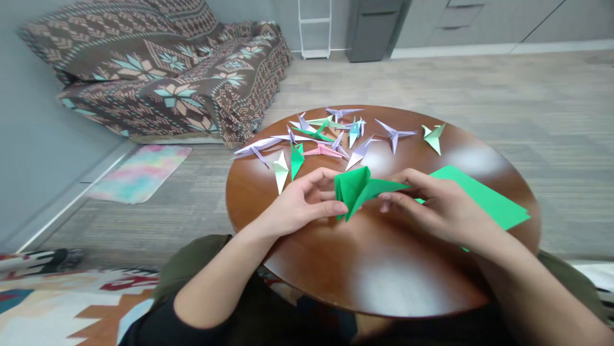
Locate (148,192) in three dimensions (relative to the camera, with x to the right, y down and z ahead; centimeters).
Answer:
(-117.9, 18.1, 108.7)

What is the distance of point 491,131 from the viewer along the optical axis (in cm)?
145.5

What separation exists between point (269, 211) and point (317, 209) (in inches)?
2.52

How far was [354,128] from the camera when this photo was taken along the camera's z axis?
14.14 inches

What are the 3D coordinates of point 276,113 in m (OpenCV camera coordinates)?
(-0.397, -0.862, 1.618)

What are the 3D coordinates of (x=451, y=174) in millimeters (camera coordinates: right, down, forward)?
(279, 2, 306)

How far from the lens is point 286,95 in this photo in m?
1.782

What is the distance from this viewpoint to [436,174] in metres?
0.317

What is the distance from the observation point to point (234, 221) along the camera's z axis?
0.275 metres

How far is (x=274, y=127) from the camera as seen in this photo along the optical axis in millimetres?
426

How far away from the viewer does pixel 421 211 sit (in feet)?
0.547

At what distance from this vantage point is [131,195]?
1087mm

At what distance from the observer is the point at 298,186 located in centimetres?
18.4
